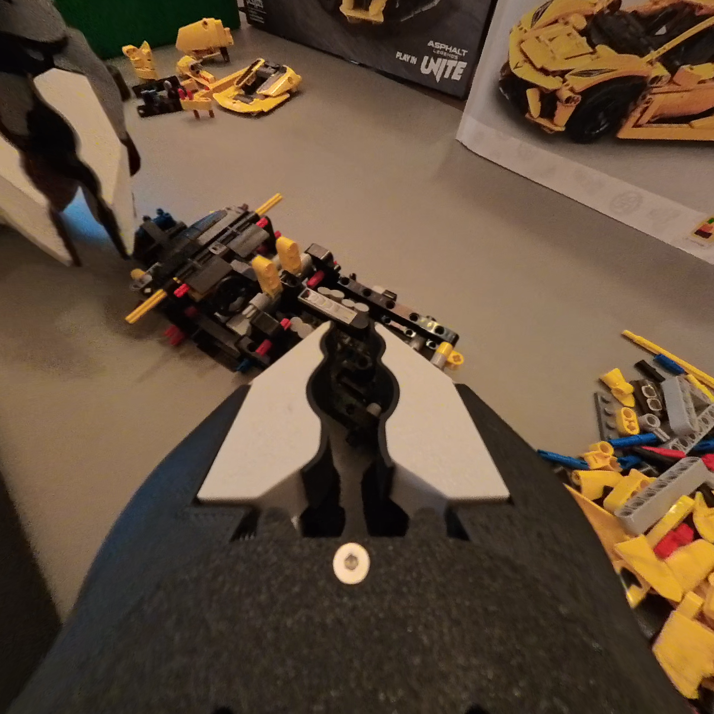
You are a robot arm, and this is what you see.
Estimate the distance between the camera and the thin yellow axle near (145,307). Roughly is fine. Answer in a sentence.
The camera is 161 mm from the thin yellow axle near (145,307).
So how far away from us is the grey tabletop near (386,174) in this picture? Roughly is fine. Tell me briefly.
289 mm or so.
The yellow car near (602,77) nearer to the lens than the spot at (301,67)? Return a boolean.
true
